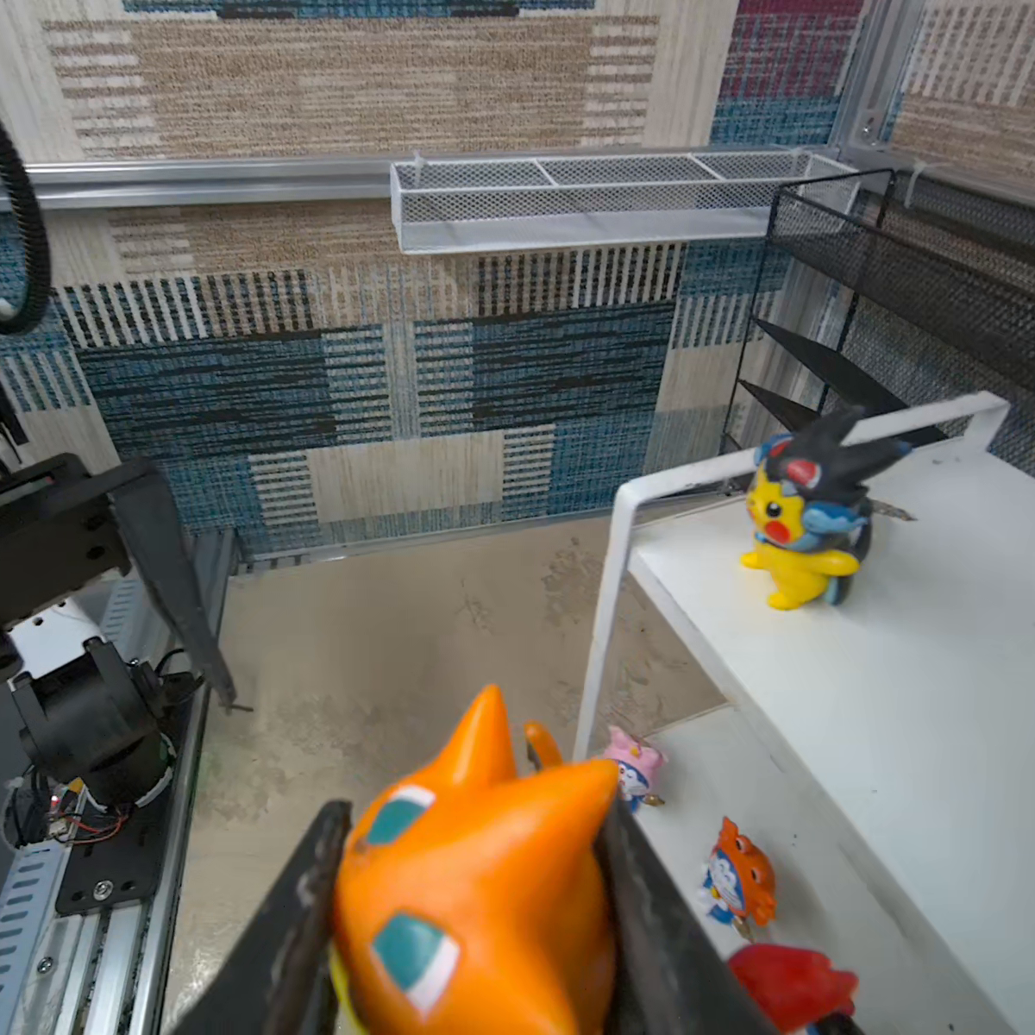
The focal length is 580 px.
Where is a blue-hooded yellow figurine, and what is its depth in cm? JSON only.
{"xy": [811, 504], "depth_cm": 18.2}
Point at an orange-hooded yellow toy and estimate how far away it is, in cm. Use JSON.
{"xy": [472, 925], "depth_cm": 6.4}
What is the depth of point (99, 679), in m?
0.428
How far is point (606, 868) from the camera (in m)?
0.086
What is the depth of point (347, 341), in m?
0.660
